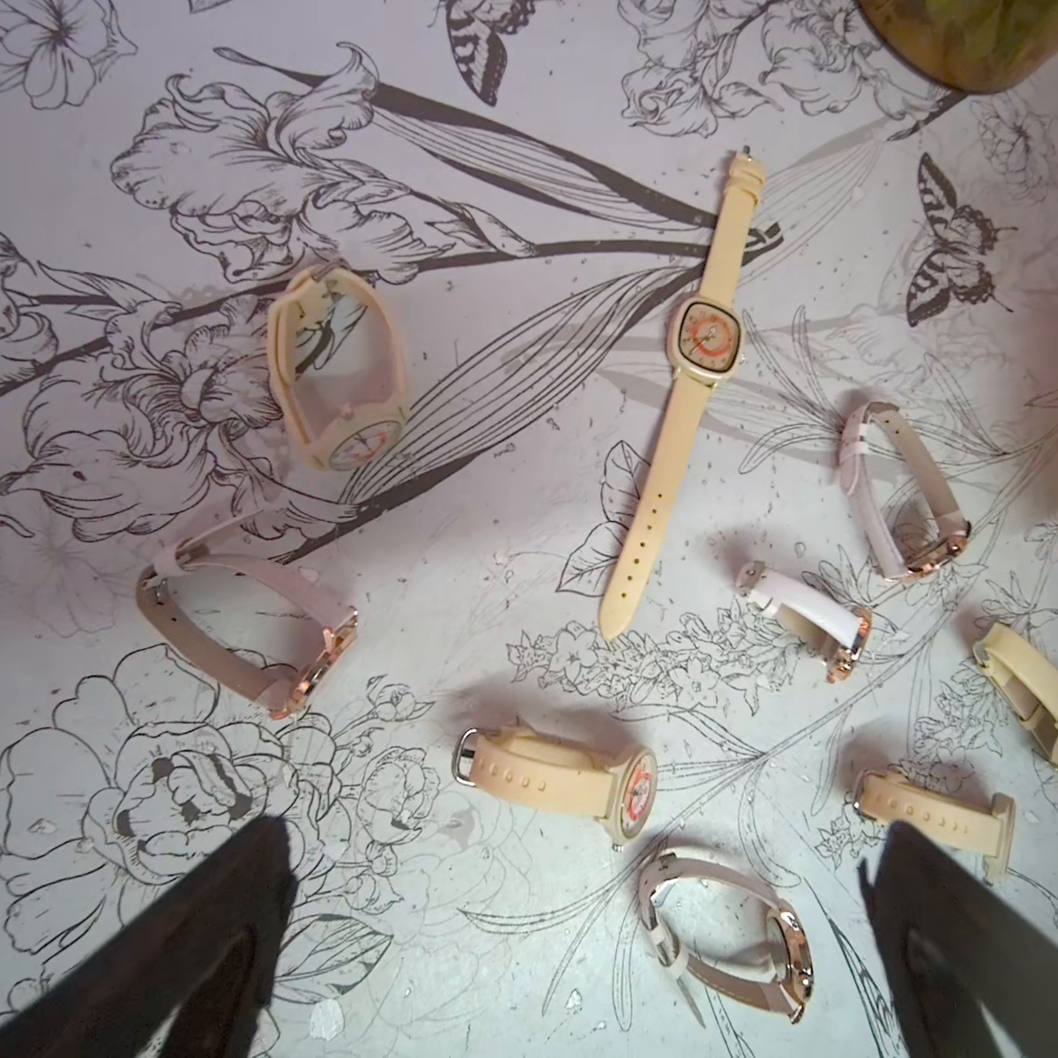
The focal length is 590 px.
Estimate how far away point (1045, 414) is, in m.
0.31
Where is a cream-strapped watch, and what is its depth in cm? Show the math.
Position in the image: (703, 343)
Edge pixels: (639, 604), (749, 156)
Apparent size = sqrt((749 - 639)^2 + (604 - 156)^2) = 461 px
Actual size: about 20.2 cm
Distance = focal length * actual size / apparent size = 590 * 20.2 / 461 = 25.9 cm
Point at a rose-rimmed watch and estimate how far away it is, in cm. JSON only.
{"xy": [785, 994], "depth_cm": 23.0}
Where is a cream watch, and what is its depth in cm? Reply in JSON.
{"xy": [1055, 711], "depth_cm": 26.1}
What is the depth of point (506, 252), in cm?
25.4
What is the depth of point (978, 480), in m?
0.30
